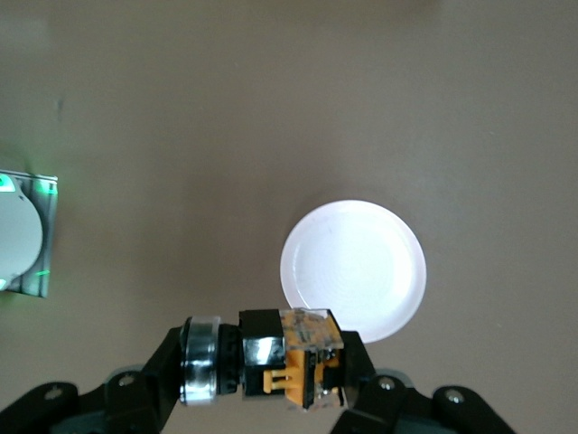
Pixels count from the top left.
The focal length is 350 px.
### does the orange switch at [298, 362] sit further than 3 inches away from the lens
yes

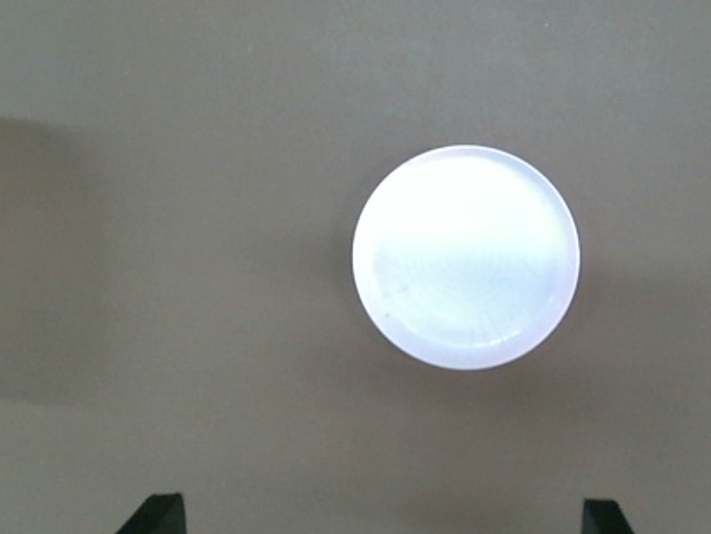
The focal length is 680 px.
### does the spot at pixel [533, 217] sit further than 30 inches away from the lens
no

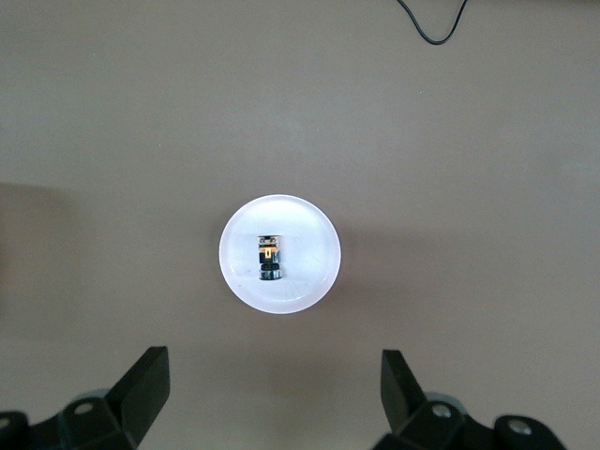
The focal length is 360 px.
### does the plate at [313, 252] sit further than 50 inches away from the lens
no

